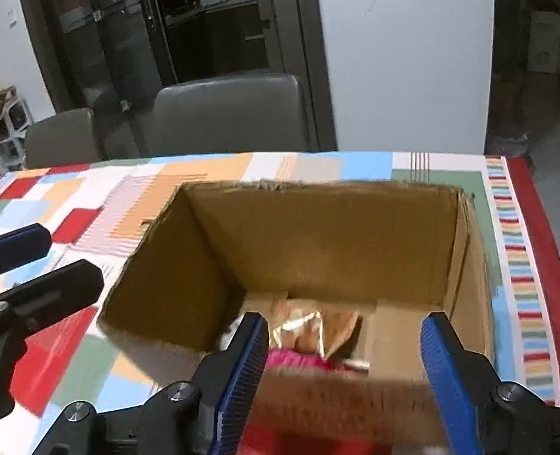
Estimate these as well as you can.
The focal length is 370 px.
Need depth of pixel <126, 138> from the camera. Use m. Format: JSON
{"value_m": 1.920}
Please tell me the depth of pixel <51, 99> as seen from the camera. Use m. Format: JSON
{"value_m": 1.720}
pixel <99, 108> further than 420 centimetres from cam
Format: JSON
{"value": false}
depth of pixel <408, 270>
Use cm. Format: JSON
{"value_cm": 30.2}
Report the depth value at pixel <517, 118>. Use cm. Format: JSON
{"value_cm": 195.2}
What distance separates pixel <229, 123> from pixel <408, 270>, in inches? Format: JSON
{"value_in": 20.4}
